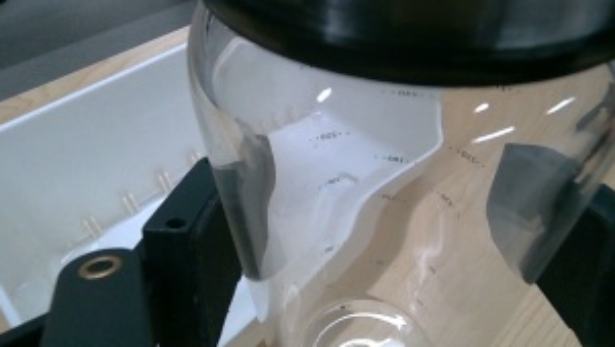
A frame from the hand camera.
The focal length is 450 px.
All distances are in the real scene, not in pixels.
Point column 80, row 60 and point column 135, row 190 sit about 139 centimeters from each other.
From point column 21, row 301 to the tray @ column 31, row 172 it is 9 centimeters.
The estimated depth of the tray @ column 31, row 172 from the camera is 24 centimeters.
Seen from the camera, point column 193, row 209 lies at a depth of 8 centimeters.
Looking through the camera, point column 170, row 219 is about 8 centimeters away.
Point column 21, row 301 lies at roughly 17 centimeters from the camera.
Relative to point column 123, row 315, point column 62, row 9 is further back by 163 centimeters.
